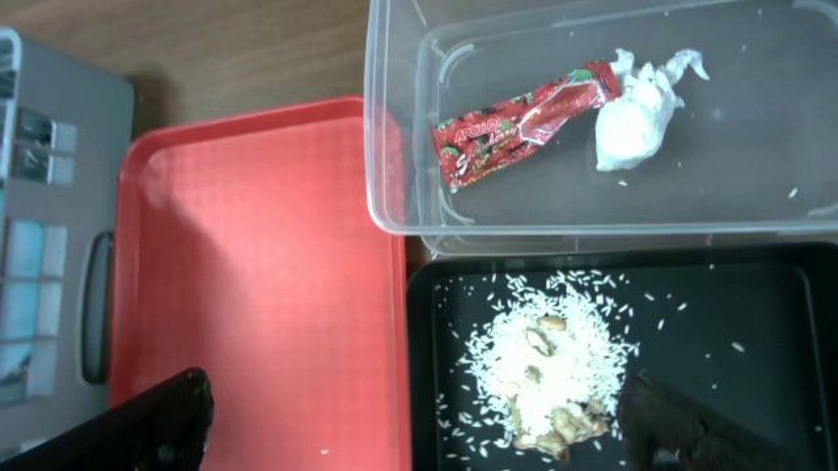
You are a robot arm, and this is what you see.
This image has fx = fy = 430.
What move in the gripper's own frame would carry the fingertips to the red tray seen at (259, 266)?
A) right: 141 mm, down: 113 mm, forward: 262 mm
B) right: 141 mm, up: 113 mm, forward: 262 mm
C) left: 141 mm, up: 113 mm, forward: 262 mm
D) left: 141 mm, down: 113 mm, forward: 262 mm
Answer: D
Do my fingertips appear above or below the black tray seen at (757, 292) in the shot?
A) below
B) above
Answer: A
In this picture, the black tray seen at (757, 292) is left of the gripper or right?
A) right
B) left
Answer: A
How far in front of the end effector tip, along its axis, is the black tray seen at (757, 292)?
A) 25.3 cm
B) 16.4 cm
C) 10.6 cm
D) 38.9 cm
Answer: B
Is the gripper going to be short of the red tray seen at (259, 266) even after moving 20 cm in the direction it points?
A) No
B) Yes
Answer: B
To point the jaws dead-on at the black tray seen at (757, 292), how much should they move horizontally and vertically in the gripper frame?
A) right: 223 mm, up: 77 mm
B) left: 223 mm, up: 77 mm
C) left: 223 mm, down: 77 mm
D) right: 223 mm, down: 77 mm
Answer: D
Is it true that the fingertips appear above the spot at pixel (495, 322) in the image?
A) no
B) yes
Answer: A
